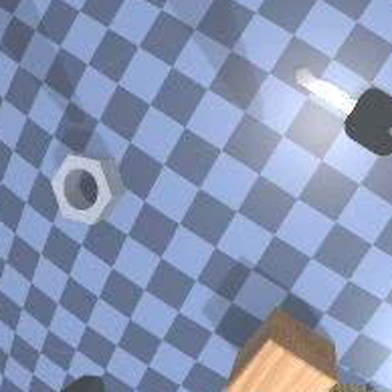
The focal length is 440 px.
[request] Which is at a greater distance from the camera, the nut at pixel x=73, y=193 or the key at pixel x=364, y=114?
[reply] nut
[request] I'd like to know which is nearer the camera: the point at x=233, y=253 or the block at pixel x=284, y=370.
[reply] block at pixel x=284, y=370
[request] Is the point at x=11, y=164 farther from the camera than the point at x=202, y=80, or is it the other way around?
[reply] point at x=11, y=164
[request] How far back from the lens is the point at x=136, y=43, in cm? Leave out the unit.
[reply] 22.0
